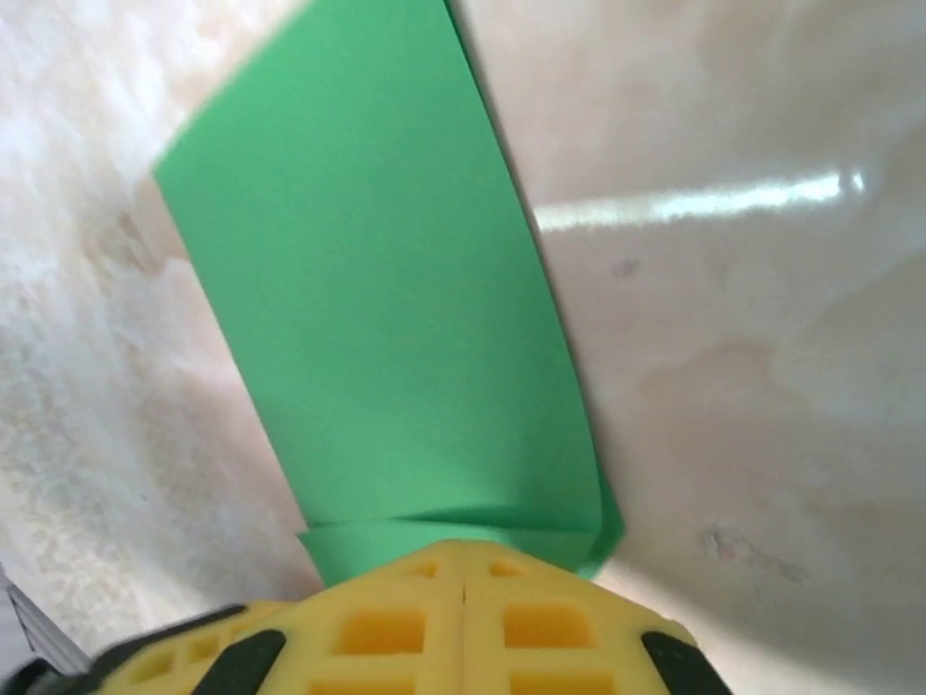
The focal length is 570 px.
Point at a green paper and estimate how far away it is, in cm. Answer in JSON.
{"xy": [339, 191], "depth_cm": 11.0}
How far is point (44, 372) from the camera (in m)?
0.265
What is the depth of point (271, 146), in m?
0.118
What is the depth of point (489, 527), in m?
0.111
